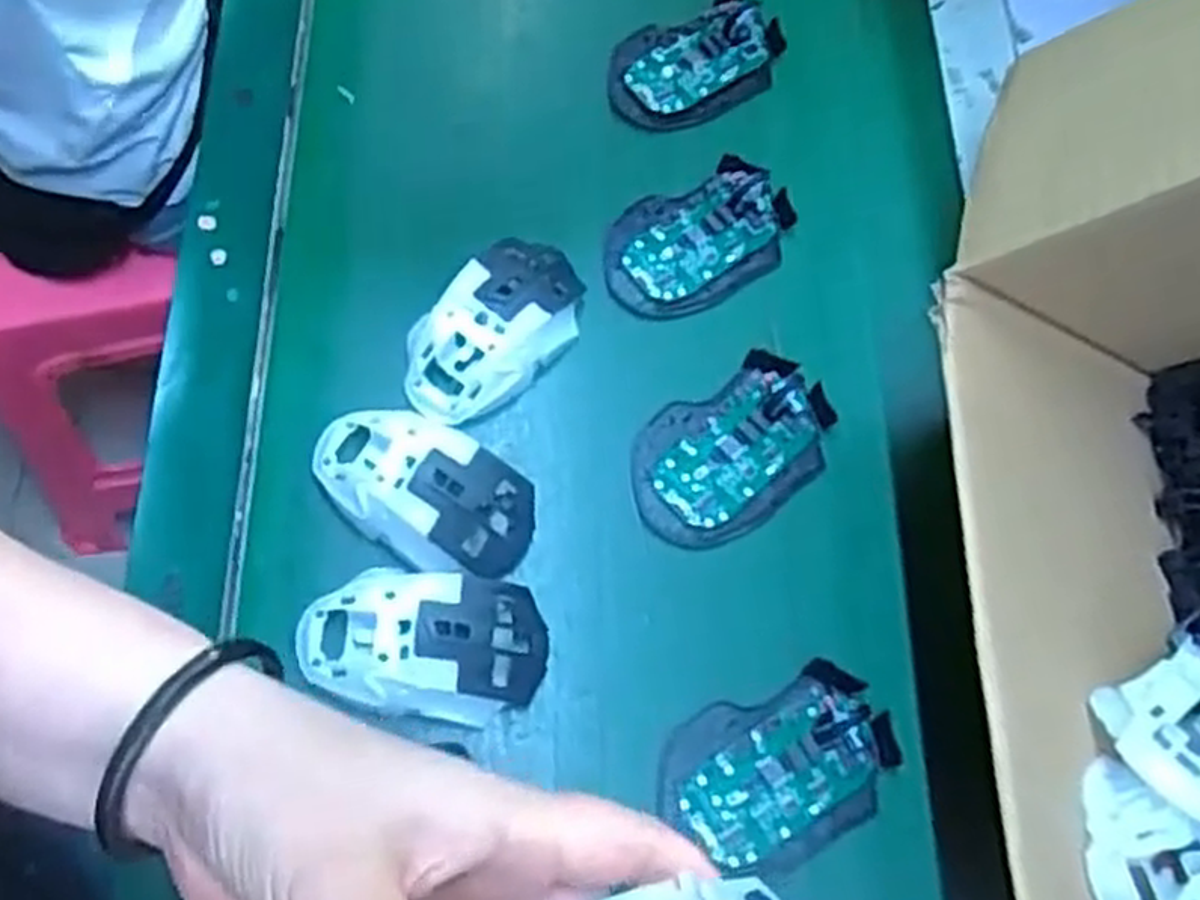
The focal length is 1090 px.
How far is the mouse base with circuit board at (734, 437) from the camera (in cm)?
56.8
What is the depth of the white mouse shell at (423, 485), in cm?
54.5
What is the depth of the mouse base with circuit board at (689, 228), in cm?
61.9
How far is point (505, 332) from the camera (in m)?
0.57
